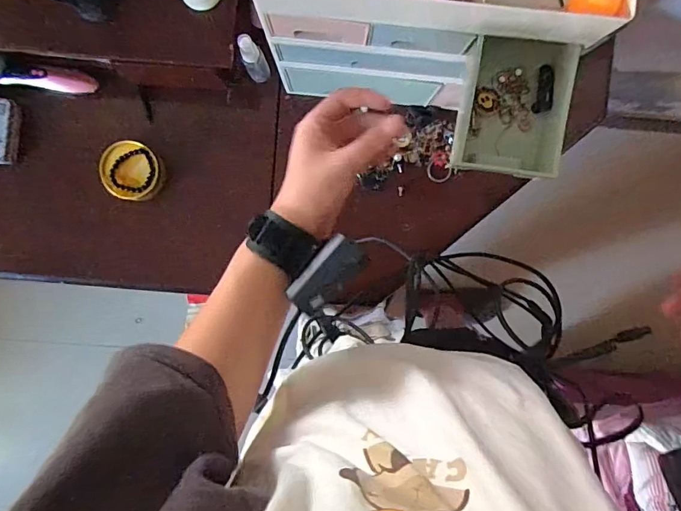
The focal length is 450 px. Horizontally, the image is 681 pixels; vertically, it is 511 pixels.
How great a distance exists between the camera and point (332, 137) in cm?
37.0

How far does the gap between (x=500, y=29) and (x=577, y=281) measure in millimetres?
1360

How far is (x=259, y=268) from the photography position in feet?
1.228

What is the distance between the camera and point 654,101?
42.75 inches

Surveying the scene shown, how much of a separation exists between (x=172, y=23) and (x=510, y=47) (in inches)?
16.23

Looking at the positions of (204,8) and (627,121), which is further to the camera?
(627,121)

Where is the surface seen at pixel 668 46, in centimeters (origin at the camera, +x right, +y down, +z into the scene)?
(68.8, -43.7, 94.2)

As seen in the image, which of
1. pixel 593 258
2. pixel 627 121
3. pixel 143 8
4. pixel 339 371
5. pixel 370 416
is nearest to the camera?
pixel 370 416

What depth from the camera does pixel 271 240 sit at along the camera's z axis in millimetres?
347

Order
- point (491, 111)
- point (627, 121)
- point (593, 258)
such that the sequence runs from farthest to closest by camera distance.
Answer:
point (593, 258) → point (627, 121) → point (491, 111)

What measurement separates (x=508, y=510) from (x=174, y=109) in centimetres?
68.0

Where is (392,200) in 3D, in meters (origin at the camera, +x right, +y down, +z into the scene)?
(0.078, -0.083, 0.669)

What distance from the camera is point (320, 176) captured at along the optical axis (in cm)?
35.7

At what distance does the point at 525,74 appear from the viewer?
1.504 ft

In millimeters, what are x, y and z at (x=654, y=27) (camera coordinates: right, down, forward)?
(640, -464, 915)

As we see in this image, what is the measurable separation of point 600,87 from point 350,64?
39.7 cm

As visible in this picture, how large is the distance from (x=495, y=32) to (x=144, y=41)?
1.399 ft

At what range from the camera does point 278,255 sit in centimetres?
35.2

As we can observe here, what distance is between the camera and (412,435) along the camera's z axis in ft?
1.077

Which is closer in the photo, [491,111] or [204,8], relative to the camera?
[491,111]

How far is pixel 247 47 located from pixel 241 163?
0.252 metres

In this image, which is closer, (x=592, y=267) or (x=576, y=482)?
(x=576, y=482)

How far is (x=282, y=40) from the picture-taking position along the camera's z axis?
472 mm
